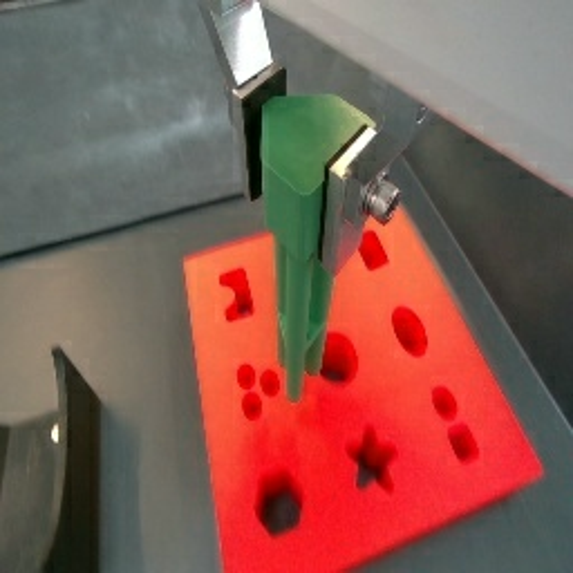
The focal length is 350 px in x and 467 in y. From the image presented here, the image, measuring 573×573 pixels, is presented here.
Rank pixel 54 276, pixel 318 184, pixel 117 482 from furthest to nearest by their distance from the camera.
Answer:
pixel 54 276 → pixel 117 482 → pixel 318 184

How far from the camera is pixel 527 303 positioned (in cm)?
32.9

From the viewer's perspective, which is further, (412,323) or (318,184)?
(412,323)

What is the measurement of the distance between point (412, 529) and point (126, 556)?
0.213m

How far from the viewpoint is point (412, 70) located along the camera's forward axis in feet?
0.229

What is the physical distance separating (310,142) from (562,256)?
27.8 cm

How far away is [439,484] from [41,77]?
0.517 m

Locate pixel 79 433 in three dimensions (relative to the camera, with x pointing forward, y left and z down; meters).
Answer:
(0.273, 0.158, 0.087)

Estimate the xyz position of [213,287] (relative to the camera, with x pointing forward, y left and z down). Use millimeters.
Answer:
(324, 61, 1)

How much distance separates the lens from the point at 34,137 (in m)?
0.413

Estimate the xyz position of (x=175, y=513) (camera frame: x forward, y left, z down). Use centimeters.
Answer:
(28.1, 8.4, 13.8)

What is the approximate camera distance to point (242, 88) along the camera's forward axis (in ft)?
0.413

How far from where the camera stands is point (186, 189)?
1.433 ft

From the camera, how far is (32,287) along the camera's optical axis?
390 mm

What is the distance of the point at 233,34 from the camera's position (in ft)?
0.390

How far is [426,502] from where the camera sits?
0.235 m

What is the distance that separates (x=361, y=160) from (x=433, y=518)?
0.667 feet

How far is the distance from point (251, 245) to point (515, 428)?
0.248 metres

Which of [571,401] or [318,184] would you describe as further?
[571,401]

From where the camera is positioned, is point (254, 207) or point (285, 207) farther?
point (254, 207)

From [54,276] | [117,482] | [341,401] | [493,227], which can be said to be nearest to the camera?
[341,401]

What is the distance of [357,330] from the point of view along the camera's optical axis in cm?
29.9

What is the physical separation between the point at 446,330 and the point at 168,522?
10.20 inches
